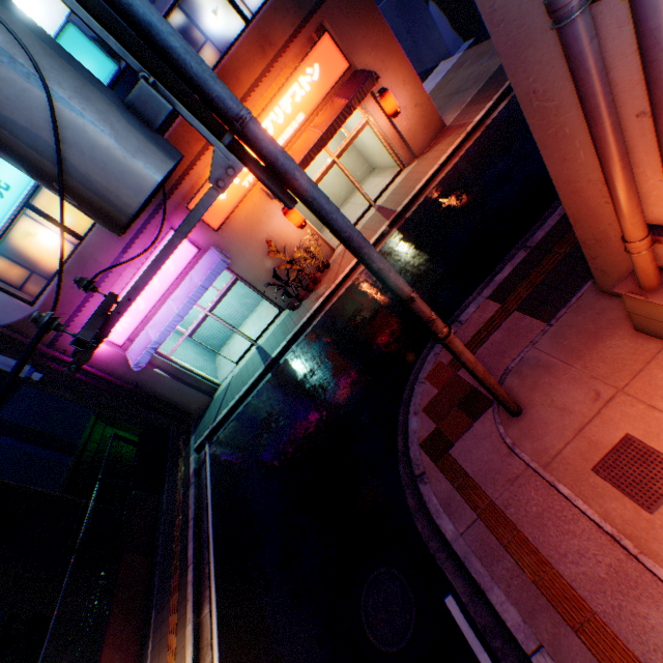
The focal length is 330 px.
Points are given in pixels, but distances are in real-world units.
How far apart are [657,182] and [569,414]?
10.2 ft

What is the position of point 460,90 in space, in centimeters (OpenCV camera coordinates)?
(538, -1004, 1382)

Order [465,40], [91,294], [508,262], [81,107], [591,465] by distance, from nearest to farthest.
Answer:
[81,107], [591,465], [508,262], [91,294], [465,40]

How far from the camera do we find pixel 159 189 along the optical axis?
9.33 ft

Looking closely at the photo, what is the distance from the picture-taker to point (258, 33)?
9.80m

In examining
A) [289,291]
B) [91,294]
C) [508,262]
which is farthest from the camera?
[289,291]

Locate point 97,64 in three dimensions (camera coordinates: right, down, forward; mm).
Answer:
(-6216, -7098, 8820)

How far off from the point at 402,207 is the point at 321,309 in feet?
15.1

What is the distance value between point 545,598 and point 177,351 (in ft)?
45.9

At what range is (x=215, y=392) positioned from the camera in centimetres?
1425

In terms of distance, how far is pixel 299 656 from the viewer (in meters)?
5.81

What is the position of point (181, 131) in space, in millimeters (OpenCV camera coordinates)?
(-4547, -6089, 10070)

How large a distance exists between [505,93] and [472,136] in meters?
1.77

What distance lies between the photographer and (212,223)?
1146 cm

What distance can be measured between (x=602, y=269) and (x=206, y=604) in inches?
424

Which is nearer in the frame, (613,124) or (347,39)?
(613,124)

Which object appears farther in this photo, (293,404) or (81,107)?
(293,404)

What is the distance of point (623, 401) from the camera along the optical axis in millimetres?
4465

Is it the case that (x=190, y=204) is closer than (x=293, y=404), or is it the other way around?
(x=293, y=404)

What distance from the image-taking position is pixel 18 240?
10.2m

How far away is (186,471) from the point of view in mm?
12102

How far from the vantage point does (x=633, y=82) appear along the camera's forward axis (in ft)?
8.90

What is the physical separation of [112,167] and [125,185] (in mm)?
118
